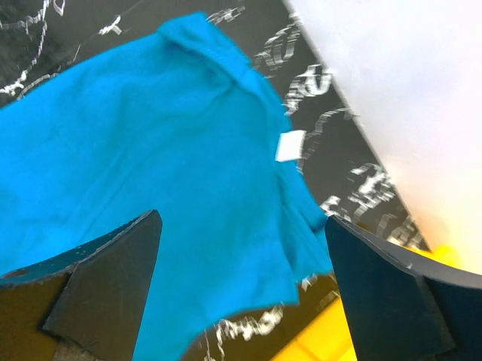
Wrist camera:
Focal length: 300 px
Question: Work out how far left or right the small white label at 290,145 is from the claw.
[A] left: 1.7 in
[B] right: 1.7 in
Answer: B

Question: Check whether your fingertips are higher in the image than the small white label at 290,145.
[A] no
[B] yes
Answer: A

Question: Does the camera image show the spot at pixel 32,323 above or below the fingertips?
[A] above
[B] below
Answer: B

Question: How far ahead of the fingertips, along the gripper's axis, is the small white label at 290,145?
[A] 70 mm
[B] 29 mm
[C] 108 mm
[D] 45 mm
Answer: C

